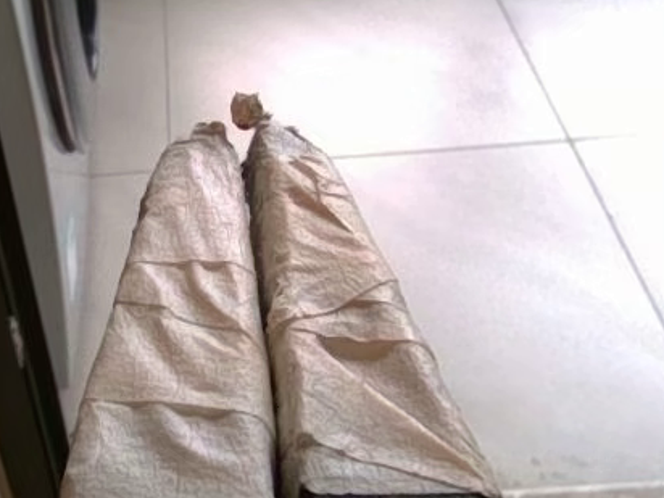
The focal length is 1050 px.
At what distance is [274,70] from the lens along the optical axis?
66.94 inches

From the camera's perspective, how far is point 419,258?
141.2 cm

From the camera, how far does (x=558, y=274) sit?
139.8cm

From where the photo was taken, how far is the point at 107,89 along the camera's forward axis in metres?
1.666

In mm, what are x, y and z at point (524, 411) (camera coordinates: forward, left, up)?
(1253, -212, -185)

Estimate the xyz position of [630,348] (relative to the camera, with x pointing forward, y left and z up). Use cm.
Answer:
(132.1, -34.6, -11.8)

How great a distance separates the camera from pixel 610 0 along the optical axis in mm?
1833

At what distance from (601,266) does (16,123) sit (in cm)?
79.1

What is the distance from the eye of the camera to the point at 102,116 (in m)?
1.617

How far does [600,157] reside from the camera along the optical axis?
1.556m

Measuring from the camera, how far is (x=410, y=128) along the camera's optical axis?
1596 mm

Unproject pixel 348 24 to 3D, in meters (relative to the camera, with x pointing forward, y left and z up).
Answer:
(1.785, -0.021, 0.381)

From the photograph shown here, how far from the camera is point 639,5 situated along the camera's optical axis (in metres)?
1.817

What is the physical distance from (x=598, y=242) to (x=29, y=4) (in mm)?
821
